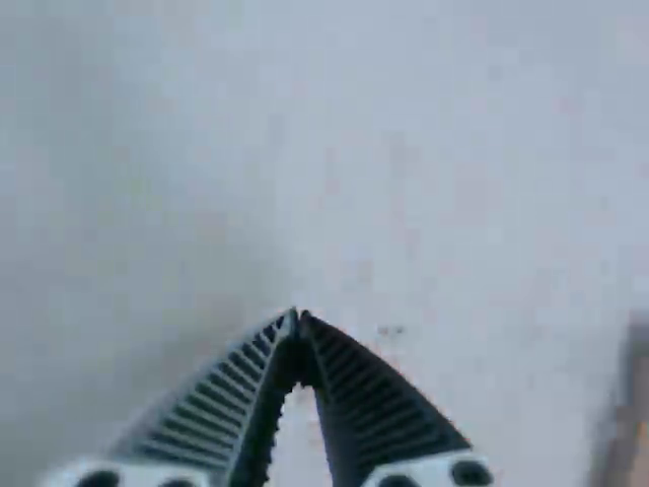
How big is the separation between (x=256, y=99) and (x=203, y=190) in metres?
0.040

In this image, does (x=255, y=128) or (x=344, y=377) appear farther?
(x=255, y=128)

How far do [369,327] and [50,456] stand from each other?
0.346 ft

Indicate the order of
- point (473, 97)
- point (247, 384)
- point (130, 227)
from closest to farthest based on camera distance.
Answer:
1. point (247, 384)
2. point (130, 227)
3. point (473, 97)

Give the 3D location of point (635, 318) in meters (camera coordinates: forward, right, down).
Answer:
(0.167, 0.113, 0.027)

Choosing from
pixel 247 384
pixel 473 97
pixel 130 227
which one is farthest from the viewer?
pixel 473 97

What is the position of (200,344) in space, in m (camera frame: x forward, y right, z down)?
(0.149, -0.040, 0.032)

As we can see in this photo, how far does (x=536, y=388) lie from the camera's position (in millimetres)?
157

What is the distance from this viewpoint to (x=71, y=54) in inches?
6.56

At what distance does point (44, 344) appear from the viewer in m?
0.144

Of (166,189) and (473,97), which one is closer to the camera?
(166,189)

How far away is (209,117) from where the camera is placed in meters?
0.167

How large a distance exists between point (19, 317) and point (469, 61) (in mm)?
186

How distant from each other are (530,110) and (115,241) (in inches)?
6.44

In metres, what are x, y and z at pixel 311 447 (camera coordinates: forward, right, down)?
(0.145, -0.004, 0.064)

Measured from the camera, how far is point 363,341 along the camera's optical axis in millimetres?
155

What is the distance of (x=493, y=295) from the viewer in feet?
0.536

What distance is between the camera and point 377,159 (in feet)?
0.560

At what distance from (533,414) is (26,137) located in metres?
0.197

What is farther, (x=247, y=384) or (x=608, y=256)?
(x=608, y=256)

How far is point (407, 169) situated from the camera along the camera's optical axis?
0.171m

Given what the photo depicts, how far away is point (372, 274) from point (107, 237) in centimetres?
9.0

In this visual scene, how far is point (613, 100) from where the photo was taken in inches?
7.43
